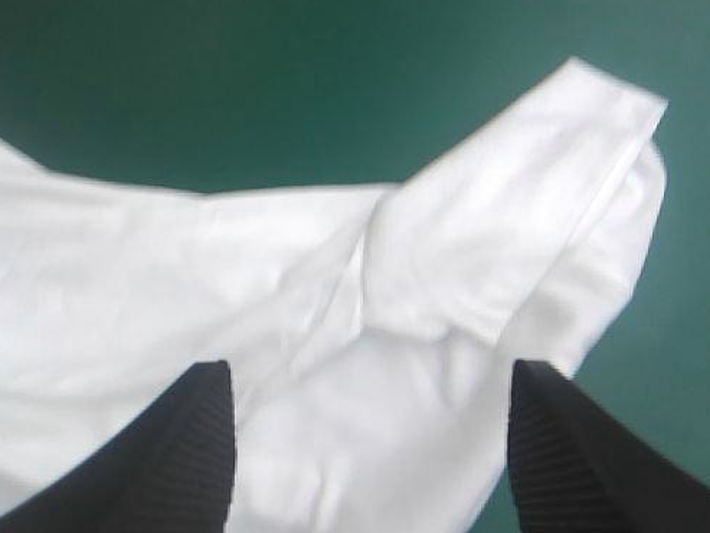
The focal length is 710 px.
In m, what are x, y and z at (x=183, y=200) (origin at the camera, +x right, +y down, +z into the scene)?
(-0.089, -0.034, 0.370)

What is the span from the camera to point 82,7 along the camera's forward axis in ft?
1.376

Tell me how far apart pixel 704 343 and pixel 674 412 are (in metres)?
0.036

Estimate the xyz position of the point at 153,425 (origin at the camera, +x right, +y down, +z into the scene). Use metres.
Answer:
(-0.027, 0.021, 0.096)

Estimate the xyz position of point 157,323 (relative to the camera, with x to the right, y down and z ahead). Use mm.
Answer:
(-97, 28, 353)

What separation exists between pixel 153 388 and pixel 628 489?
0.953ft

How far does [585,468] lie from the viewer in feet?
0.287

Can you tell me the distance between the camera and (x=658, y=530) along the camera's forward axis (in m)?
0.072

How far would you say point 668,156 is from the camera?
1.195ft

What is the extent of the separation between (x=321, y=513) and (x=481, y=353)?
0.100m

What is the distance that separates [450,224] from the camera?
0.320 meters

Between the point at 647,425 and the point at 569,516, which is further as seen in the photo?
the point at 647,425

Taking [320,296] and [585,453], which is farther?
[320,296]

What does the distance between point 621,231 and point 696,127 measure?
0.082 m

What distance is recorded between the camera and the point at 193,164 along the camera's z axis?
0.384 meters

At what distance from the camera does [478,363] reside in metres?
0.330

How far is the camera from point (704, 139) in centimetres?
36.5

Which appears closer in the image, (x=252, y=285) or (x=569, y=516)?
(x=569, y=516)

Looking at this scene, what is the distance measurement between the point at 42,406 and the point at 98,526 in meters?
0.299

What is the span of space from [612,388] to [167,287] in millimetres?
220

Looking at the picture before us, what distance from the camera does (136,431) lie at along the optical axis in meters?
0.095
